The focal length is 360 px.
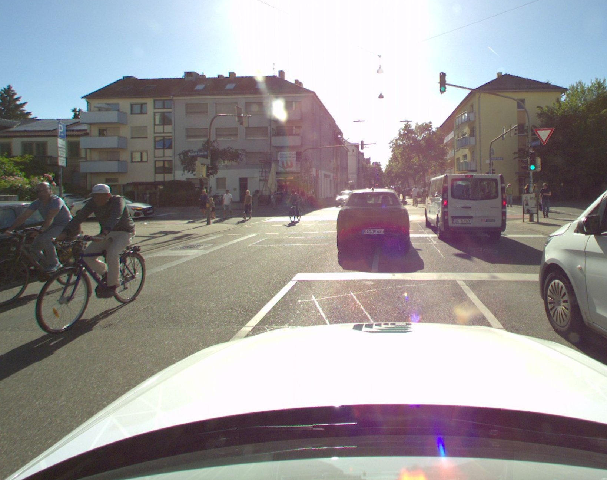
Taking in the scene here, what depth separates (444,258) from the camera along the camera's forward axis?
7463 mm

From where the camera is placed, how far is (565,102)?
27.9m

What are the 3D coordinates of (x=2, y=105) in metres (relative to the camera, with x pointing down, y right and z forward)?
(-29.11, -62.52, 87.93)

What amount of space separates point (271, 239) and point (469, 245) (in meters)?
5.98

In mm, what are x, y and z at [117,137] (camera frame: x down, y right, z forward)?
(-11389, -20019, 43538)

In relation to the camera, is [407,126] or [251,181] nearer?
[251,181]

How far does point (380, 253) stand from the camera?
8338 millimetres

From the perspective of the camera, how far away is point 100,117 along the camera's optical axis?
43524 millimetres

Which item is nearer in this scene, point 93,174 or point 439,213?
point 439,213

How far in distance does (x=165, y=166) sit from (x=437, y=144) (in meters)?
35.0

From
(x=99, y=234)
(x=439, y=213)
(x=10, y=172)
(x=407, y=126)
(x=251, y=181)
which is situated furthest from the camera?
(x=407, y=126)

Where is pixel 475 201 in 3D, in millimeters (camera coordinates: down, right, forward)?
(-997, 4798, 9283)

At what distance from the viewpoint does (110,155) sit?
149 feet

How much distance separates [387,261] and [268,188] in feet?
115

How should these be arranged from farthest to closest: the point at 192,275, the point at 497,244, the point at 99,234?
1. the point at 497,244
2. the point at 192,275
3. the point at 99,234

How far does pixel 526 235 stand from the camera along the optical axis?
10521 mm

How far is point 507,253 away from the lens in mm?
7799

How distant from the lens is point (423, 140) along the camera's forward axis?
153 feet

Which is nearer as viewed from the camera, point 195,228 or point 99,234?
point 99,234

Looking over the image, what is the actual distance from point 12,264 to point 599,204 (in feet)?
25.4

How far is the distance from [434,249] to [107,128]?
4622cm

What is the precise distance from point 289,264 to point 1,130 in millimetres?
56666

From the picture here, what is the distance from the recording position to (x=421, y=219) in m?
16.6
